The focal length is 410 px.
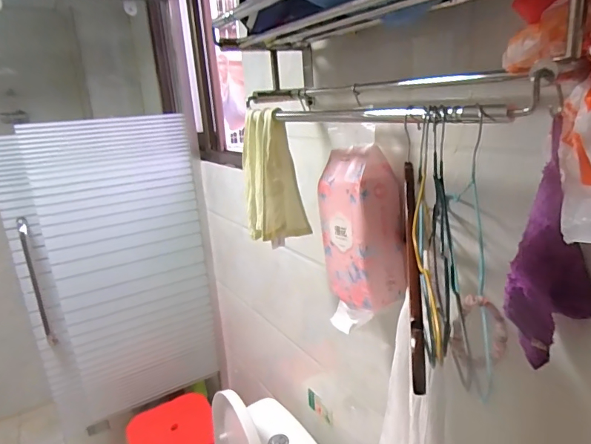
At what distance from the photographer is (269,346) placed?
4.076 ft

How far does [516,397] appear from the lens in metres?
0.71

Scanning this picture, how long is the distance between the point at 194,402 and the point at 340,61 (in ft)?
3.56

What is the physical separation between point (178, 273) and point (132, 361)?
31.9 cm

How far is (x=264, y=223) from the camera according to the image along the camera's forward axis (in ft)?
2.34

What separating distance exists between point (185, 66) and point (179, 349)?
944 mm

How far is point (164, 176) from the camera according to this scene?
1.49m

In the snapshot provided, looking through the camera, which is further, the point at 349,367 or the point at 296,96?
the point at 349,367

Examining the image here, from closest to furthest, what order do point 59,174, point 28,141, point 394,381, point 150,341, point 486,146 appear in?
1. point 486,146
2. point 394,381
3. point 28,141
4. point 59,174
5. point 150,341

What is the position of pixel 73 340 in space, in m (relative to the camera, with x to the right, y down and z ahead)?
(-0.662, 0.352, 1.228)

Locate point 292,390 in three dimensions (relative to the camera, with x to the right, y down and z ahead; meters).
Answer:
(-0.008, 0.458, 1.121)

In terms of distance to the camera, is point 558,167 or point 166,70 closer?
point 558,167

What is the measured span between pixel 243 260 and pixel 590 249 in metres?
0.86

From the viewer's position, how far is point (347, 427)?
3.101 ft

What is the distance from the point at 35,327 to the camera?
3.738 ft

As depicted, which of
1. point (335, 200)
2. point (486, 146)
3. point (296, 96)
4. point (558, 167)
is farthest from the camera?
point (296, 96)

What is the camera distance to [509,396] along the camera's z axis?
2.336 feet

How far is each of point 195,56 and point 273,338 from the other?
0.85 m

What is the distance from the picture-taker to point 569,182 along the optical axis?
0.42 m

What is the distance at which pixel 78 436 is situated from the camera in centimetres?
152.7

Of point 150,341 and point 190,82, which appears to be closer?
point 190,82

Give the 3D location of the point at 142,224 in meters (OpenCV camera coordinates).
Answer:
(-0.524, 0.009, 1.417)

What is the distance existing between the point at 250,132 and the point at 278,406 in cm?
75.0
